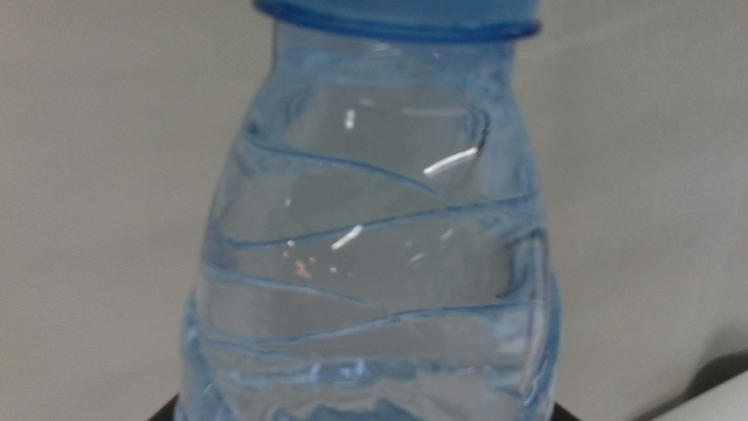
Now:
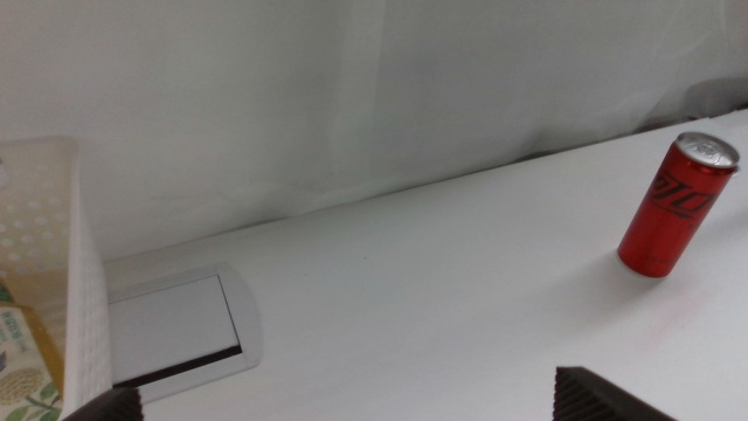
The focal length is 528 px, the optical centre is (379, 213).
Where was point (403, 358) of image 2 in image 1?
out of view
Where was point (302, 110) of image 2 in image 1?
out of view
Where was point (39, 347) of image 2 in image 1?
out of view
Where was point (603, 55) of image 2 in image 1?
out of view
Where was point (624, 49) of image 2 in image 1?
out of view
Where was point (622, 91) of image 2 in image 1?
out of view
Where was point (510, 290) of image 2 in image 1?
out of view
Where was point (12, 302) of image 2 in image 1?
out of view
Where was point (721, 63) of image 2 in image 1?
out of view
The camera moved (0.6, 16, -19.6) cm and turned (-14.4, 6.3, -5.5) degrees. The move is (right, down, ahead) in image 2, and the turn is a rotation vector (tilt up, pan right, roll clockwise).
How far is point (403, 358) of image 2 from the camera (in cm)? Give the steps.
Same point in image 1: out of view, so can't triangulate
Depth ≈ 43.4 cm
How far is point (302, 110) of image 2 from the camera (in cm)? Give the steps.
Same point in image 1: out of view, so can't triangulate
Depth ≈ 47.4 cm
